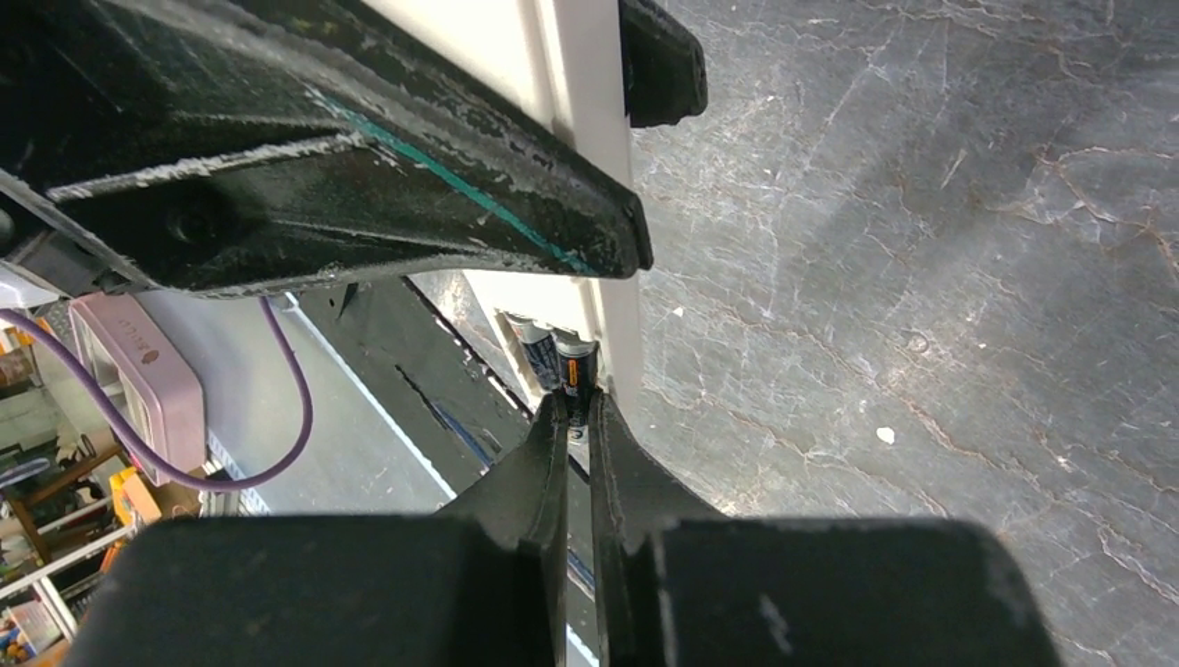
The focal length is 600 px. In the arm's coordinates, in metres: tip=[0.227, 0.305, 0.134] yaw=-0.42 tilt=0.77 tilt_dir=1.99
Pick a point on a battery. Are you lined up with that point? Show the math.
Battery: at (534, 336)
Spot straight below the gripper: (765, 279)
Error right in the picture ≈ -0.002 m
Error up in the picture ≈ 0.023 m (measured in the arm's xy plane; from this camera angle, the point appears below the landing spot)
Picture right, in the arm's axes = (cos(yaw), sin(yaw)) = (cos(-0.42), sin(-0.42)) = (0.913, -0.408)
Picture up, in the arm's axes = (-sin(yaw), cos(yaw)) = (0.408, 0.913)
Move = error right × picture right + error up × picture up = -0.002 × (0.913, -0.408) + 0.023 × (0.408, 0.913) = (0.008, 0.022) m
Goal = tip + move = (0.227, 0.305) + (0.008, 0.022) = (0.235, 0.327) m
Length of the move = √(0.008² + 0.022²) = 0.023 m
Lined up (within 0.02 m)? 0.023 ≥ 0.02, so no
